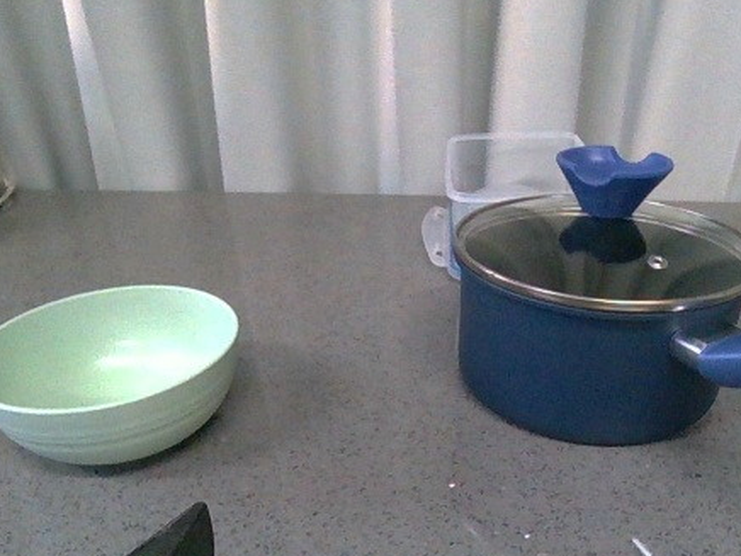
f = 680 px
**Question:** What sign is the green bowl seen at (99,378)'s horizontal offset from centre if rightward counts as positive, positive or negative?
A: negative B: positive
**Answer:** A

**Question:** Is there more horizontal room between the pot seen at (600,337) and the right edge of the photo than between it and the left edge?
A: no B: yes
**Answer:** A

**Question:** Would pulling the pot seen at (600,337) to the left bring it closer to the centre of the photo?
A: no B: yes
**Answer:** B

